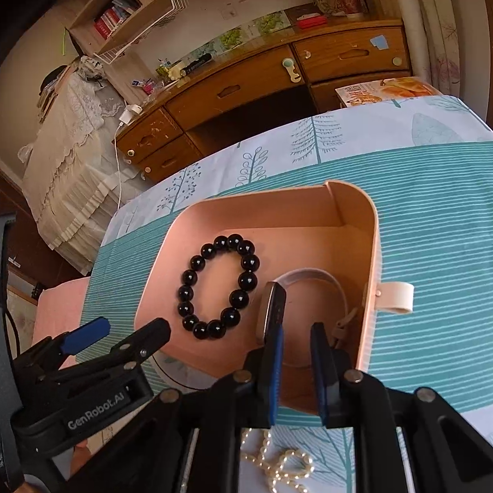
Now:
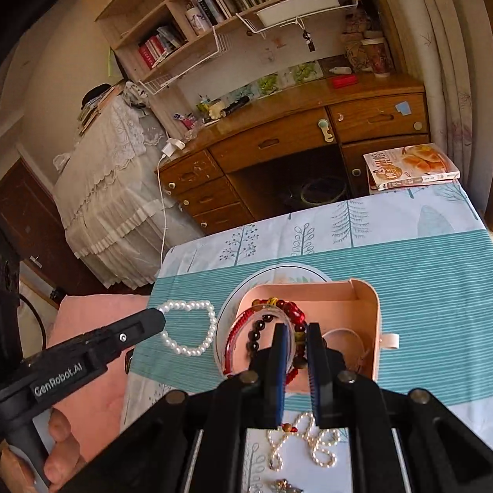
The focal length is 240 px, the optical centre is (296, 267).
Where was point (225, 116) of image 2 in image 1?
[185, 75]
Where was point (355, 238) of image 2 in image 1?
[322, 152]
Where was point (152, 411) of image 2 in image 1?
on the gripper
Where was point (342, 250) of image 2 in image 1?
[305, 169]
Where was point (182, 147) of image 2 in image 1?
[139, 111]
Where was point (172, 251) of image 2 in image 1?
[116, 214]
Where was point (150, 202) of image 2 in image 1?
[111, 175]
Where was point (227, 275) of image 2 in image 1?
[163, 226]
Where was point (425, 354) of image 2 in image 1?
[454, 316]
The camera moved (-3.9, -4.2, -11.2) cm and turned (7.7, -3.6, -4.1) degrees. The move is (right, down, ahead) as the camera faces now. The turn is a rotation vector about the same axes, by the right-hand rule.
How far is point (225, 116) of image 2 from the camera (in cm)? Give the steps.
Same point in image 1: (185, 75)
Lens distortion: too large to triangulate
Estimated depth ≈ 102.3 cm
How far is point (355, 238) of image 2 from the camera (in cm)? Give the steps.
Same point in image 1: (322, 152)
Lens distortion: too large to triangulate
Estimated depth ≈ 35.8 cm
